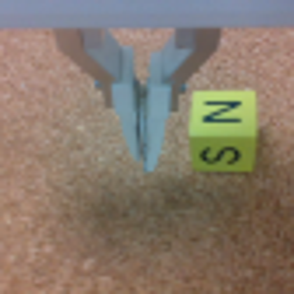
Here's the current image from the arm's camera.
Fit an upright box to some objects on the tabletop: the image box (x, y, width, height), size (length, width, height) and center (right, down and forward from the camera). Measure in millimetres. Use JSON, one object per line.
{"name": "yellow letter cube", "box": [189, 91, 70, 81], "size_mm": [41, 39, 34], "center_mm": [46, -11, 211]}

